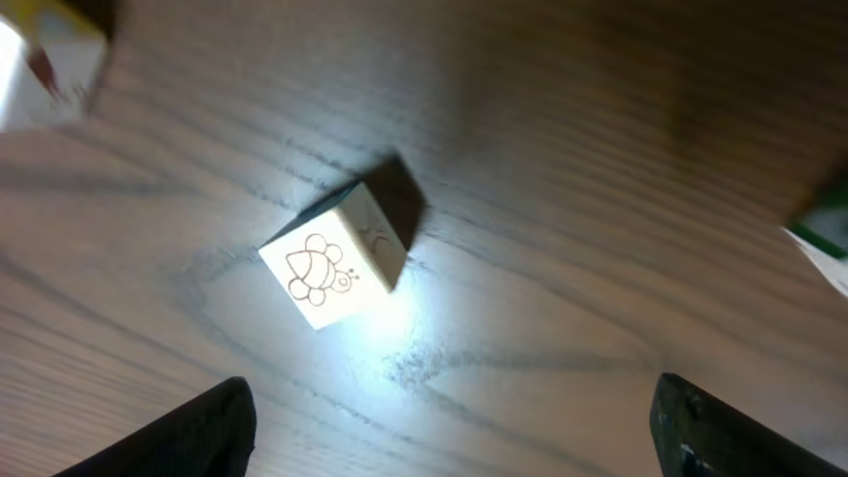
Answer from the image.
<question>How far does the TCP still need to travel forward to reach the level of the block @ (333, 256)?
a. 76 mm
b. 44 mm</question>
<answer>b</answer>
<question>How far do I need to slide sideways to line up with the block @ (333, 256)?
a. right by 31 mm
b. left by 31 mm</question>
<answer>b</answer>
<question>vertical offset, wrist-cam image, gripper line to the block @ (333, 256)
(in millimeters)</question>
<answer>Up by 16 mm</answer>
